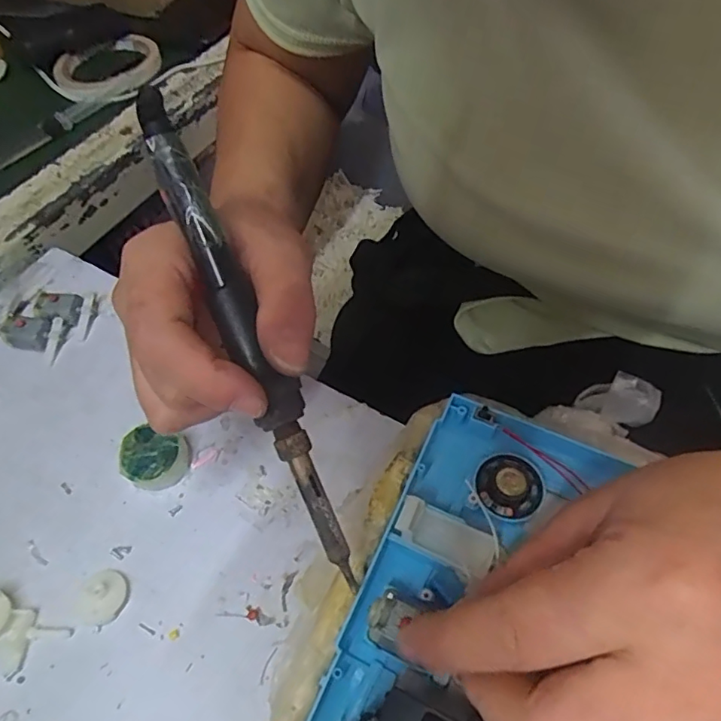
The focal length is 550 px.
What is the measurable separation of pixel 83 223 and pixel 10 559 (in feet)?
0.842

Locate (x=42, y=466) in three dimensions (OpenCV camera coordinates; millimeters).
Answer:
(-172, 57, 293)

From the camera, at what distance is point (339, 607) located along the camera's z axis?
214mm

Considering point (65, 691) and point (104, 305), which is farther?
point (104, 305)

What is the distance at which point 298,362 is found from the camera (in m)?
0.188

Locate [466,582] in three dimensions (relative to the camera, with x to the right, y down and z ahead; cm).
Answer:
(4.3, 9.0, 22.2)

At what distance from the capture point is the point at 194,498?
28.3 cm

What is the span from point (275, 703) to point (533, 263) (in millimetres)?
226

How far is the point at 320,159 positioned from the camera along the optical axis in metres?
0.374

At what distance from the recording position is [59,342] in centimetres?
33.4

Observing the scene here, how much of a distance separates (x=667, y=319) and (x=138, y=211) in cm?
39.9

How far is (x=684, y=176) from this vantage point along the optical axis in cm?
20.6

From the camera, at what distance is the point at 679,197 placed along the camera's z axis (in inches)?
8.28

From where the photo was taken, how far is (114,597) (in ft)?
0.823

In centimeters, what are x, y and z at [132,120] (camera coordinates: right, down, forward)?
(-18.9, -19.9, 44.7)

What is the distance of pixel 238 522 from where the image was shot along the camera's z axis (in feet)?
0.902

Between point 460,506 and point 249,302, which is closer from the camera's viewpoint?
point 249,302

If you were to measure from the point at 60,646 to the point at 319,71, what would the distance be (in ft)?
1.241

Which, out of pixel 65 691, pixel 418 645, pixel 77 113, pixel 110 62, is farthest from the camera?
pixel 110 62

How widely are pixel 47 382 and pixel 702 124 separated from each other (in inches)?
13.72

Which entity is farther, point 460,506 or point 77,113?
point 77,113

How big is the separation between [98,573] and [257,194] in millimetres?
198

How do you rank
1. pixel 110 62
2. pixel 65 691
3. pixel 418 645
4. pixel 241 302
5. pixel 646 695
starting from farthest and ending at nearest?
pixel 110 62 > pixel 65 691 > pixel 241 302 > pixel 418 645 > pixel 646 695
